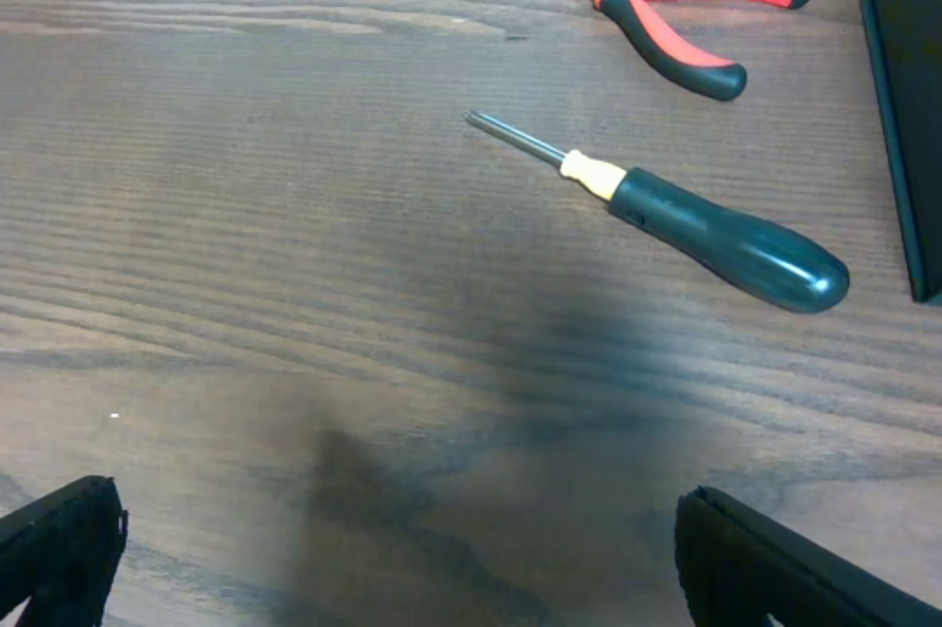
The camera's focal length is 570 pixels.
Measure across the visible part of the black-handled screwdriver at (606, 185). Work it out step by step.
True size ≈ 15.1 cm
Opposite edges: (465, 119), (843, 296)
Size in pixels = sqrt((843 - 465)^2 + (296 - 119)^2) = 417 px
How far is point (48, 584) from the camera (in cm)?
7.8
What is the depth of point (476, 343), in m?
0.195
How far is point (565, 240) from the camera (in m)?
0.209
